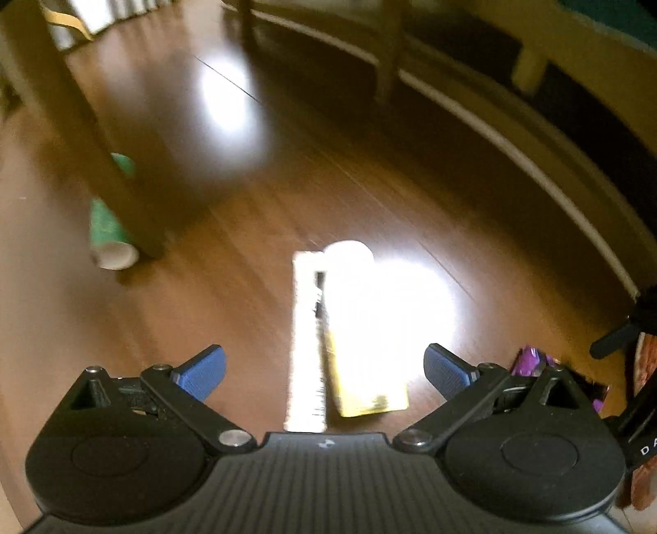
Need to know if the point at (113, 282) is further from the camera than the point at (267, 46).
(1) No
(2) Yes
(1) No
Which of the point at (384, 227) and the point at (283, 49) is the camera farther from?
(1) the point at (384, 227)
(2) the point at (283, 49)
(2) the point at (283, 49)
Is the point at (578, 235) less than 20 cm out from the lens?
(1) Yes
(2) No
(2) No
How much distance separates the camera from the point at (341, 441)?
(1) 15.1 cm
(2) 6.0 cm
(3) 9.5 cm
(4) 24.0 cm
(2) 6.0 cm
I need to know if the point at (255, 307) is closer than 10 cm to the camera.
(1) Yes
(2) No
(2) No
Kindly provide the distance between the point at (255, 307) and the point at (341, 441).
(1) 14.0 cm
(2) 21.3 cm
(2) 21.3 cm
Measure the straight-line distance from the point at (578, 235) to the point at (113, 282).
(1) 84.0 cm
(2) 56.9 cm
(2) 56.9 cm
